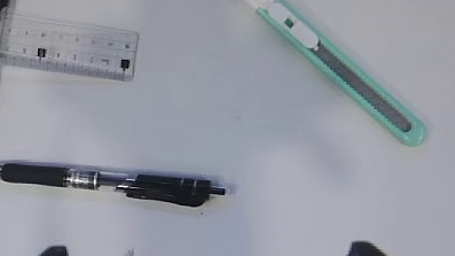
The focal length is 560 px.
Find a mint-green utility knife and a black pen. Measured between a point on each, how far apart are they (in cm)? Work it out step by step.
Mint-green utility knife: pixel (335, 61), depth ≈ 31.2 cm
Black pen: pixel (102, 183), depth ≈ 32.6 cm
Gap across the image ≈ 14.8 cm
Depth gap = 32.6 - 31.2 = 1.4 cm
Total distance = √(gap across the image² + depth gap²) = √(14.8² + 1.4²) = 14.9 cm
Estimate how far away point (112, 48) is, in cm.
33.6
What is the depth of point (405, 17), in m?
0.316
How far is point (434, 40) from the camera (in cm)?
31.3
